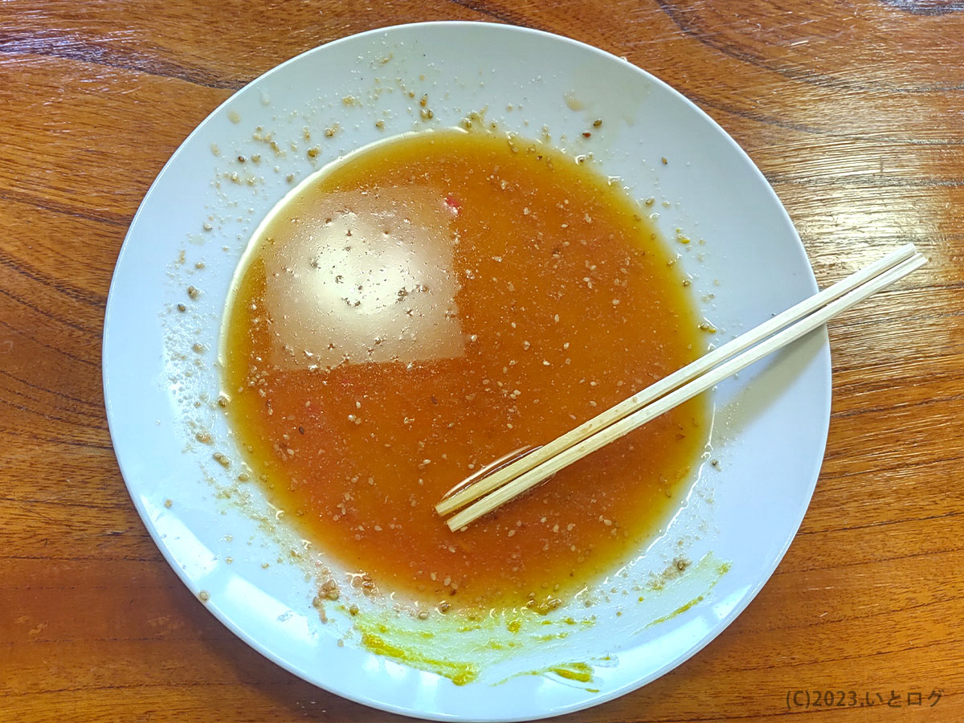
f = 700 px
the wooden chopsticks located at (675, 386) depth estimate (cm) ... 25.3
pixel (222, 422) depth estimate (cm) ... 25.3
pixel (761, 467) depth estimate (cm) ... 24.7
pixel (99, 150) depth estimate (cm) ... 25.2
